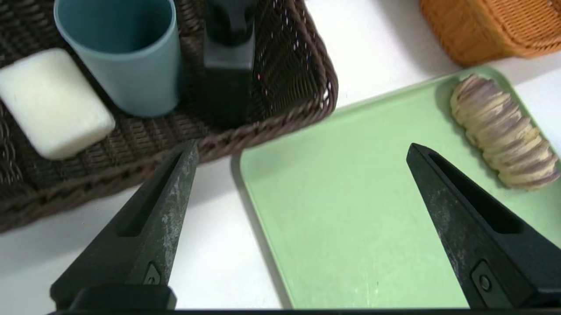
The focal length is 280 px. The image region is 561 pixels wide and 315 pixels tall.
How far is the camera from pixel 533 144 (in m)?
0.31

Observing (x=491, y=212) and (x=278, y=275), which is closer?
(x=491, y=212)

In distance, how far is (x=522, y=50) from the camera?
0.979 feet

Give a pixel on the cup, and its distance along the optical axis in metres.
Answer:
[127, 65], 0.182 metres

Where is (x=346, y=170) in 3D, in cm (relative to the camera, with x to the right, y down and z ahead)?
(7.3, 1.2, 31.1)

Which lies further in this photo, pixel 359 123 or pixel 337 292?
pixel 359 123

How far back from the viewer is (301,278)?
0.27 meters

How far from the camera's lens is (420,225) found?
0.31m

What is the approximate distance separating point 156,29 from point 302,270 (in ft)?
0.83

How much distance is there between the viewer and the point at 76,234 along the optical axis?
248 millimetres

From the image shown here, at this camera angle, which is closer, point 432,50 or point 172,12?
point 172,12

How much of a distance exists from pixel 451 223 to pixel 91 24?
263mm

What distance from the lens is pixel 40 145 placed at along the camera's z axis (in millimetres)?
220

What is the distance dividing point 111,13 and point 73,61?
0.210ft

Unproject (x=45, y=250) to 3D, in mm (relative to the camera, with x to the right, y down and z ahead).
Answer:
(-202, 79, 240)

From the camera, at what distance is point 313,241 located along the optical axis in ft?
0.92

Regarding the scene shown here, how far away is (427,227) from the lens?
1.005ft

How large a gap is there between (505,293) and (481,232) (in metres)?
0.01
